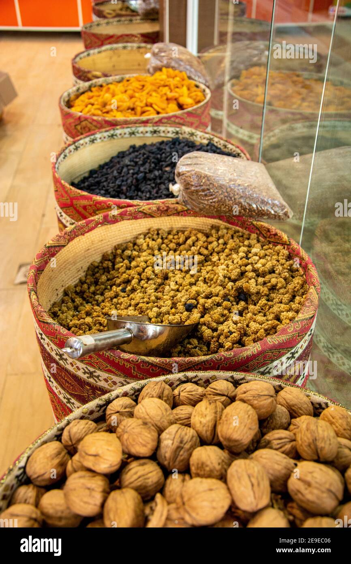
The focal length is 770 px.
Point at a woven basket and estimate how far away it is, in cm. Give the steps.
Pixel: (140, 367)
Edge pixels: (32, 309), (316, 304)
Apparent span = sqrt((316 - 32)**2 + (309 - 304)**2) = 284 px
Actual span ~ 33.1 cm
Distance from the camera = focal length * actual span / apparent span = 770 * 33.1 / 284 = 89.7 cm
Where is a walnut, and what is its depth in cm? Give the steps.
Pixel: (204, 501)
Edge pixels: (182, 509), (229, 491)
Apparent span = sqrt((229 - 182)**2 + (509 - 491)**2) = 50 px
Actual span ~ 4.3 cm
Distance from the camera = focal length * actual span / apparent span = 770 * 4.3 / 50 = 66.2 cm
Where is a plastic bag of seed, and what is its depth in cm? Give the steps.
Pixel: (228, 187)
Edge pixels: (175, 173), (291, 211)
Apparent span = sqrt((291 - 175)**2 + (211 - 173)**2) = 122 px
Actual span ~ 17.3 cm
Distance from the camera = focal length * actual span / apparent span = 770 * 17.3 / 122 = 109.2 cm
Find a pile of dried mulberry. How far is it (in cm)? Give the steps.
Pixel: (200, 294)
Edge pixels: (65, 290), (306, 285)
Apparent span = sqrt((306 - 65)**2 + (290 - 285)**2) = 241 px
Actual span ~ 31.2 cm
Distance from the camera = focal length * actual span / apparent span = 770 * 31.2 / 241 = 99.7 cm
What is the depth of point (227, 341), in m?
0.89
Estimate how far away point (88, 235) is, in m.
1.06
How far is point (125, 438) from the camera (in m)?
0.72
